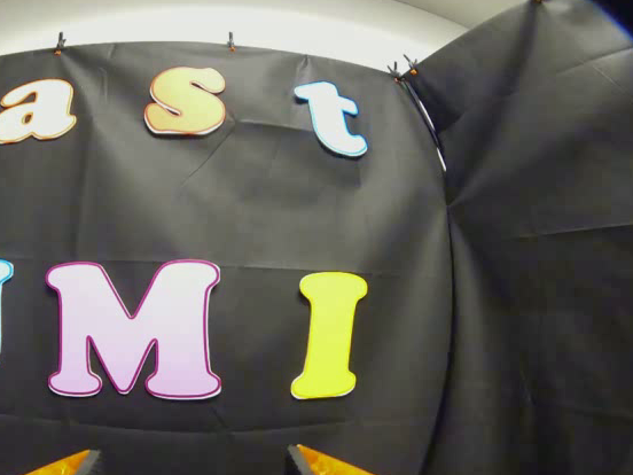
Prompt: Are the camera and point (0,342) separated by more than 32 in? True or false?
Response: False.

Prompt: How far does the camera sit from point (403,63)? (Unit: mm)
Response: 1063 mm, roughly.

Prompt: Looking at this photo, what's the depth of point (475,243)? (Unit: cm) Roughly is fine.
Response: The camera is 87 cm from point (475,243).

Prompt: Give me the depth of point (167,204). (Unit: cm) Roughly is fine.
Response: 67 cm.

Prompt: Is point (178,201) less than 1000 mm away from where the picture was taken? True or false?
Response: True.

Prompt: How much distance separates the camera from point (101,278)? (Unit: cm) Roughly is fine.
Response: 58 cm, roughly.

